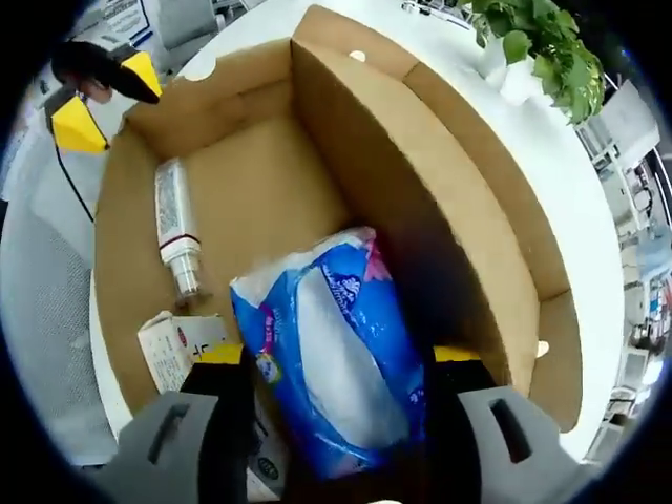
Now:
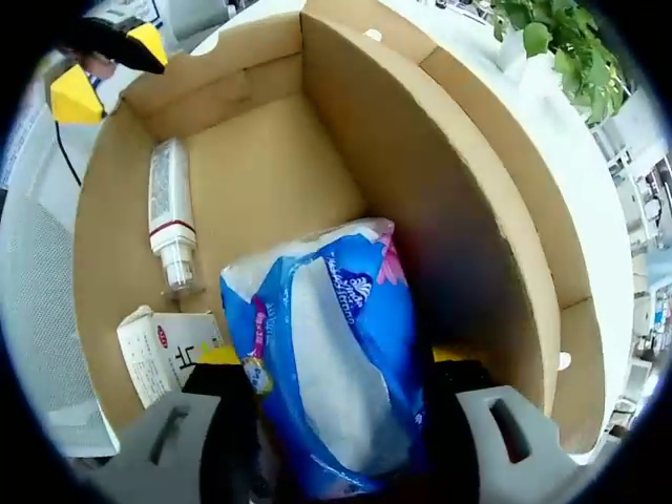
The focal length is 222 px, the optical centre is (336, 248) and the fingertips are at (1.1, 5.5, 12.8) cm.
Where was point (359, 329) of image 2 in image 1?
[350, 319]
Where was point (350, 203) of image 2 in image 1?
[339, 211]
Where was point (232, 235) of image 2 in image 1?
[235, 246]
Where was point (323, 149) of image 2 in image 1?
[313, 165]
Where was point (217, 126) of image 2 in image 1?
[215, 144]
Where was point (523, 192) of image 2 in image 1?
[500, 197]
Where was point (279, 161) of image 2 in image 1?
[274, 177]
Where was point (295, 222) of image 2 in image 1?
[290, 232]
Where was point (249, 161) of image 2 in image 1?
[247, 178]
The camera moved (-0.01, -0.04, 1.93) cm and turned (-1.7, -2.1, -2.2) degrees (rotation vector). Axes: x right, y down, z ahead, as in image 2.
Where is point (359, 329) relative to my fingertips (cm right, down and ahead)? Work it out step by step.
Same point in image 1: (350, 319)
Lens distortion: too large to triangulate
Depth by eye ≈ 7.1 cm
Right of the camera ≈ 0.8 cm
Down from the camera ≈ 2.8 cm
From the fingertips = (right, down, depth) - fingertips = (0.8, 2.8, 7.1) - (1.1, 5.5, 12.8) = (-0.3, -2.7, -5.7) cm
Between the fingers? no
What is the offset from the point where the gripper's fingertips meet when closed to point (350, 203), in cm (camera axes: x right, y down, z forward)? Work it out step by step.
Same point in image 1: (339, 211)
Lens distortion: small
Without the rotation = (339, 211) rotated by (1.7, 2.1, 2.2) degrees = (349, 204)
Parallax in x = 349 - 350 = -1 px, too small to triangulate
Depth by eye ≈ 14.3 cm
Right of the camera = (x - centre x) * depth / focal length = (350 - 336) * 14.3 / 222 = 0.9 cm
Down from the camera = (y - centre y) * depth / focal length = (203 - 248) * 14.3 / 222 = -2.9 cm
From the fingertips = (right, down, depth) - fingertips = (0.9, -2.9, 14.3) - (1.1, 5.5, 12.8) = (-0.2, -8.4, 1.5) cm
Between the fingers? no
